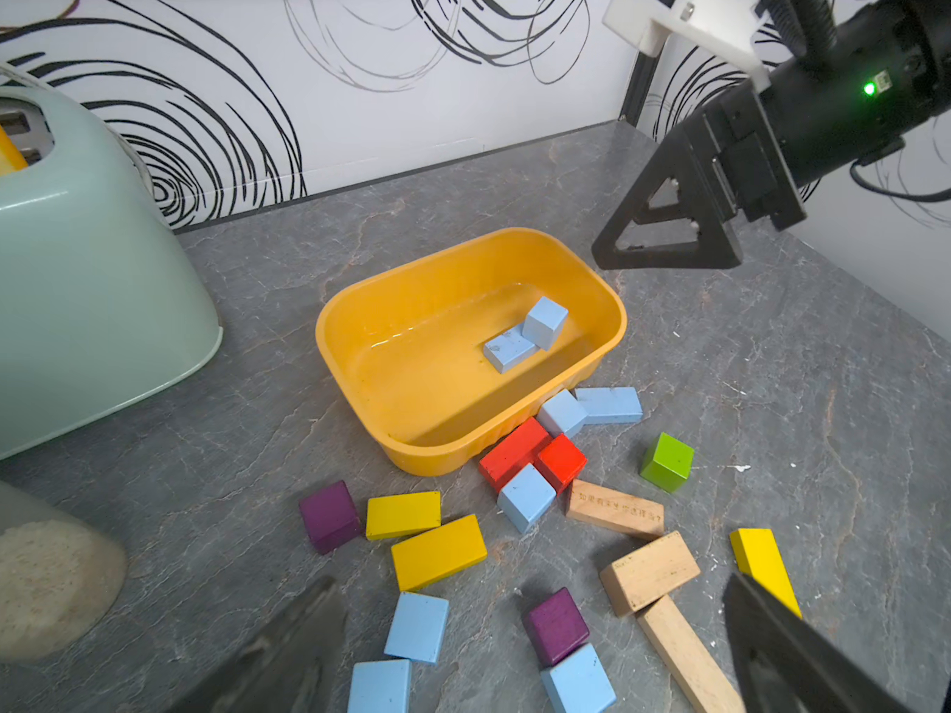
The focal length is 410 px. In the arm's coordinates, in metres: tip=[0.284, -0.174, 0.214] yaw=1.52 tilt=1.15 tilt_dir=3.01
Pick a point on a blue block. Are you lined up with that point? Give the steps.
Blue block: pixel (421, 613)
Going straight down, the gripper lands at: (472, 657)
Offset right in the image: about -0.034 m
Offset up in the image: about 0.018 m
Image right, in the arm's axes = (cos(yaw), sin(yaw)) = (cos(1.52), sin(1.52)) = (0.051, 0.999)
Image up, in the arm's axes = (-sin(yaw), cos(yaw)) = (-0.999, 0.051)
Move = offset right * image right + offset up * image up = -0.034 * (0.051, 0.999) + 0.018 * (-0.999, 0.051) = (-0.020, -0.033) m
Target = tip + move = (0.284, -0.174) + (-0.020, -0.033) = (0.264, -0.207) m
Length of the move = sqrt((-0.020)^2 + (-0.033)^2) = 0.039 m
Lined up (within 0.02 m)? 0.039 >= 0.02, so no
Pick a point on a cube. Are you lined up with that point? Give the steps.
Cube: pixel (327, 509)
Going straight down, the gripper lands at: (472, 657)
Offset right in the image: about -0.103 m
Offset up in the image: about 0.071 m
Image right, in the arm's axes = (cos(yaw), sin(yaw)) = (cos(1.52), sin(1.52)) = (0.051, 0.999)
Image up, in the arm's axes = (-sin(yaw), cos(yaw)) = (-0.999, 0.051)
Move = offset right * image right + offset up * image up = -0.103 * (0.051, 0.999) + 0.071 * (-0.999, 0.051) = (-0.076, -0.099) m
Target = tip + move = (0.284, -0.174) + (-0.076, -0.099) = (0.208, -0.273) m
Length of the move = sqrt((-0.076)^2 + (-0.099)^2) = 0.125 m
Lined up (within 0.02 m)? 0.125 >= 0.02, so no
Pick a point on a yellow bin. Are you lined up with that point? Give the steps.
Yellow bin: pixel (408, 326)
Going straight down, the gripper lands at: (472, 657)
Offset right in the image: about -0.083 m
Offset up in the image: about 0.243 m
Image right, in the arm's axes = (cos(yaw), sin(yaw)) = (cos(1.52), sin(1.52)) = (0.051, 0.999)
Image up, in the arm's axes = (-sin(yaw), cos(yaw)) = (-0.999, 0.051)
Move = offset right * image right + offset up * image up = -0.083 * (0.051, 0.999) + 0.243 * (-0.999, 0.051) = (-0.247, -0.071) m
Target = tip + move = (0.284, -0.174) + (-0.247, -0.071) = (0.037, -0.245) m
Length of the move = sqrt((-0.247)^2 + (-0.071)^2) = 0.257 m
Lined up (within 0.02 m)? 0.257 >= 0.02, so no
